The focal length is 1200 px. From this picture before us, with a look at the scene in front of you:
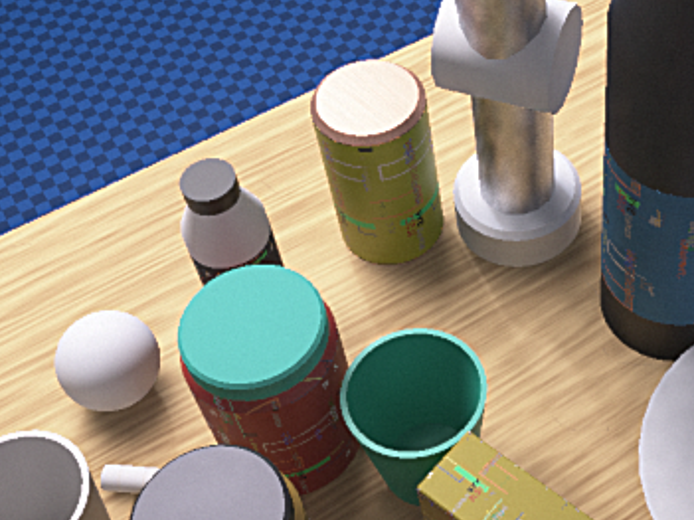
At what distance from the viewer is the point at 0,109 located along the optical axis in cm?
225.2

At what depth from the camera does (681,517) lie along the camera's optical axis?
61.9cm

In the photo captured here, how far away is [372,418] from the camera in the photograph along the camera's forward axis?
65.7 cm

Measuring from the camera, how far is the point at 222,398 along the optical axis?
1.980 ft

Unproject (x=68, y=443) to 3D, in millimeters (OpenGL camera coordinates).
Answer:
(-130, -87, -607)

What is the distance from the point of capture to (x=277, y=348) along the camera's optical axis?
0.60 meters

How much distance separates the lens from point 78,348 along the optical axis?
69.5cm

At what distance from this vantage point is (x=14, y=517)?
0.65 m

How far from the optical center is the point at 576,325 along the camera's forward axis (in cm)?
71.6

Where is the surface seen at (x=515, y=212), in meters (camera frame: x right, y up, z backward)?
(0.102, 0.029, -0.727)

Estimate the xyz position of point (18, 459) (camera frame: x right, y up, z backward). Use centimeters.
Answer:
(-15.7, -9.7, -62.6)

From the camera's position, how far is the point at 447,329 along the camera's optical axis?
0.73 meters
